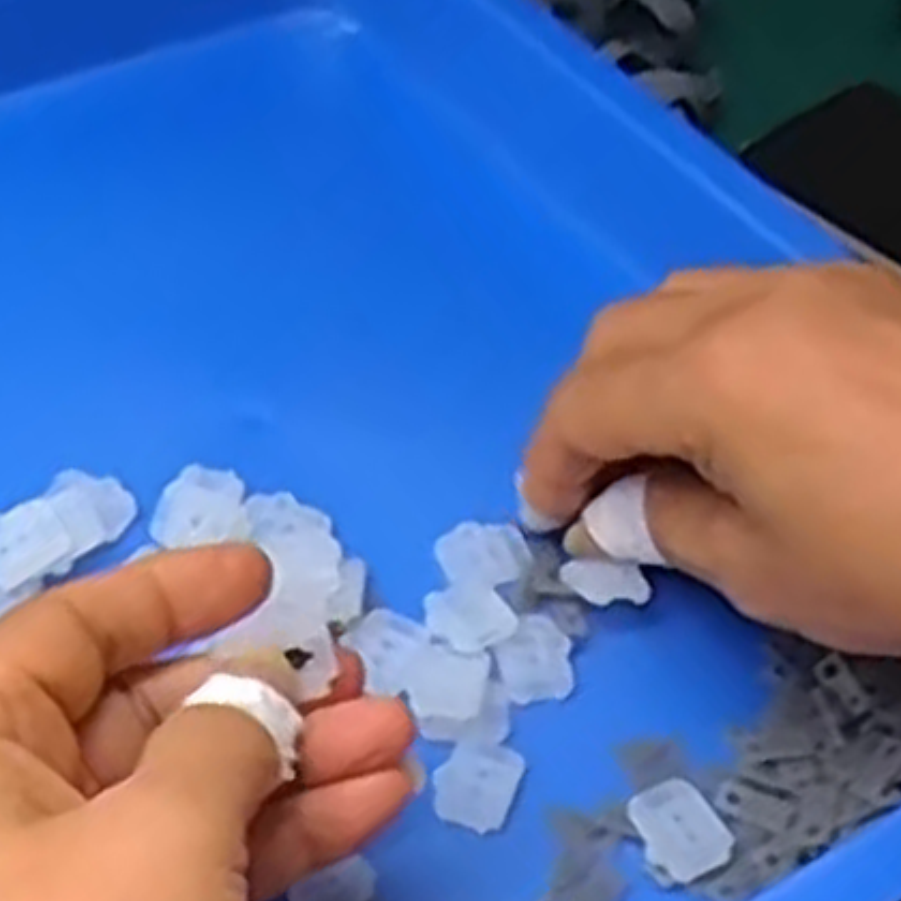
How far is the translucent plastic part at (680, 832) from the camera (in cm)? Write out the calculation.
Opposite edges: (657, 783), (705, 878)
Physical size ≈ 2.2 cm
Size in the image = √((705 - 657)² + (878 - 783)²) = 106 px
Focal length ≈ 1590 px
Distance = focal length × physical size / size in the image = 1590 × 2.2 / 106 = 33.0 cm
